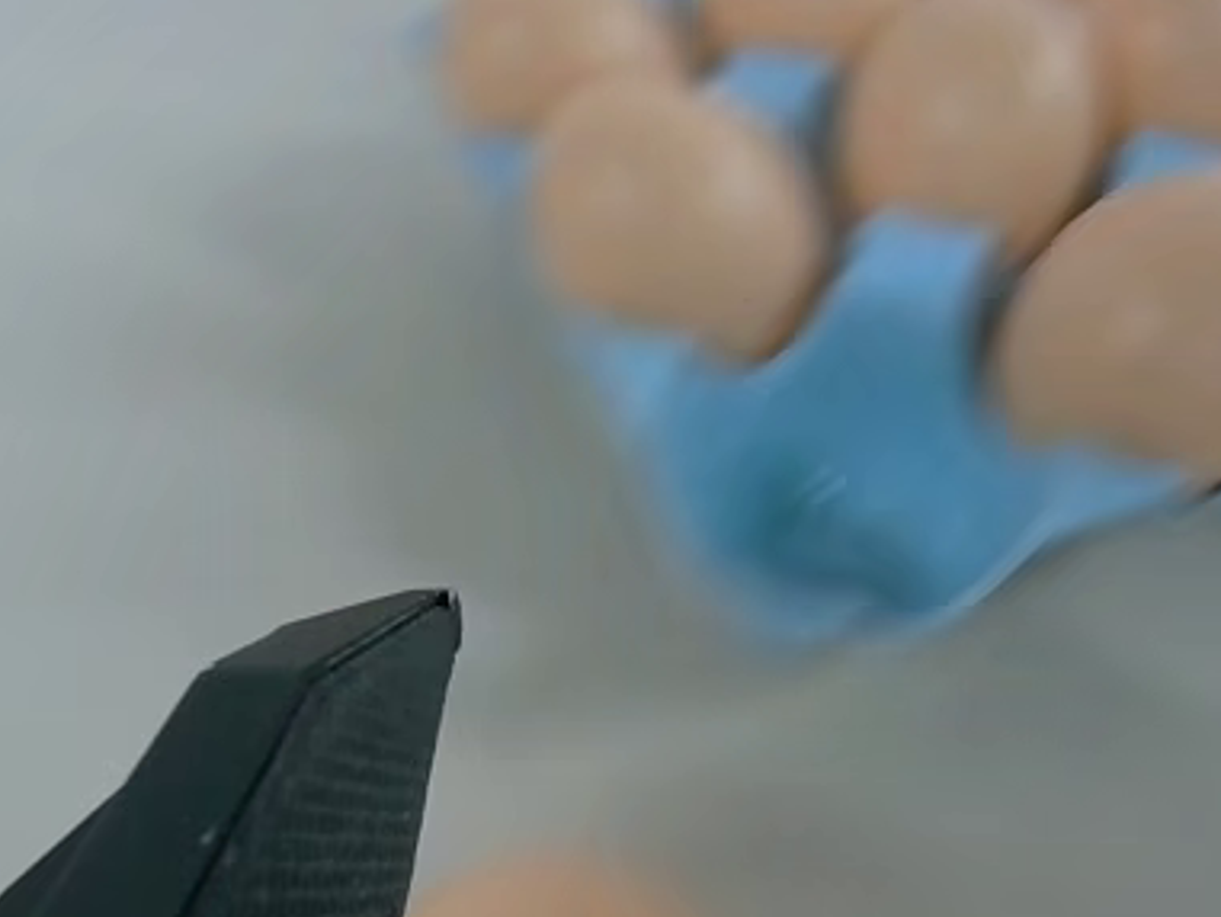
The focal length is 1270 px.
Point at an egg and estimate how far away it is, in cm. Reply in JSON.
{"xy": [1161, 338], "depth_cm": 14.8}
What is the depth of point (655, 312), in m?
0.164
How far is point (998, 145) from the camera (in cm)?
17.5
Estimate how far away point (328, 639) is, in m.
0.084
